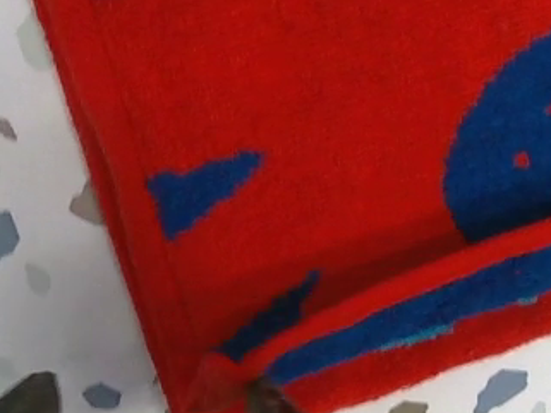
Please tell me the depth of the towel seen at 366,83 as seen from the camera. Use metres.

0.152

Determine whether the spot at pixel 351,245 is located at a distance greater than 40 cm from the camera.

no

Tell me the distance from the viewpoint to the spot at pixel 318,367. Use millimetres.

168

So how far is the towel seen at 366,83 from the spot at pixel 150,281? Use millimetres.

65

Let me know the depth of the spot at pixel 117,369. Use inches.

6.3

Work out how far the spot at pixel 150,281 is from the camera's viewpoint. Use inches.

6.0

